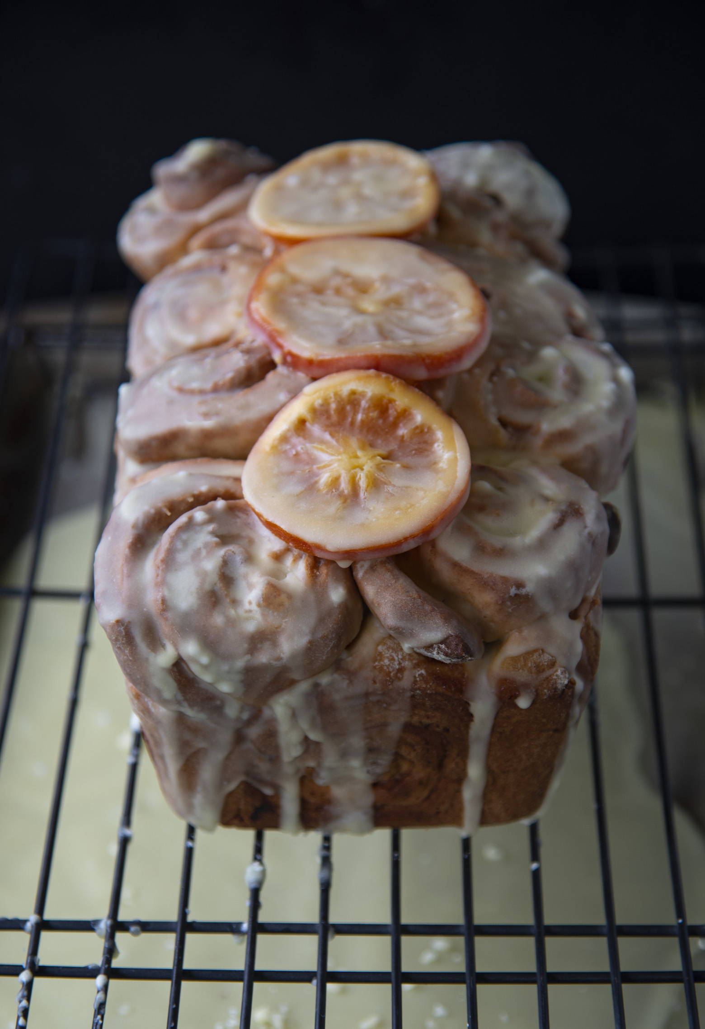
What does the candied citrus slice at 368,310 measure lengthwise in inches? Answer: It's 2.4 inches long.
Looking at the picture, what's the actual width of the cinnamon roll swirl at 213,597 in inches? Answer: 2.4 inches, roughly.
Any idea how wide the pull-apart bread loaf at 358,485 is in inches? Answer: 4.9 inches or so.
